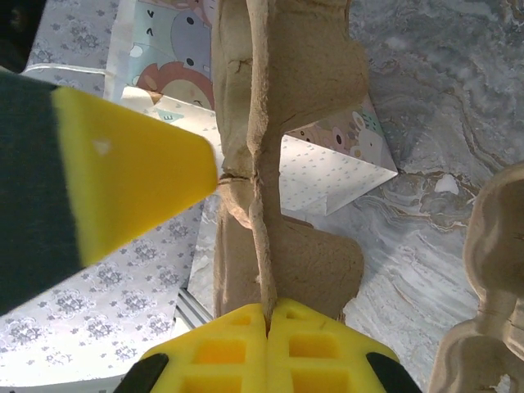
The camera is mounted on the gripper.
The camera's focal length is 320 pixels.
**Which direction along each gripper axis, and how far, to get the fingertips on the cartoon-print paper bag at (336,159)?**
Right 65 mm, down 20 mm, forward 205 mm

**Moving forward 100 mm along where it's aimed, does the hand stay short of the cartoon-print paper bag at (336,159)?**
Yes

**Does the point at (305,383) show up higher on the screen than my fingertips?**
No

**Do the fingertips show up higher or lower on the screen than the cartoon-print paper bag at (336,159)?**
Lower

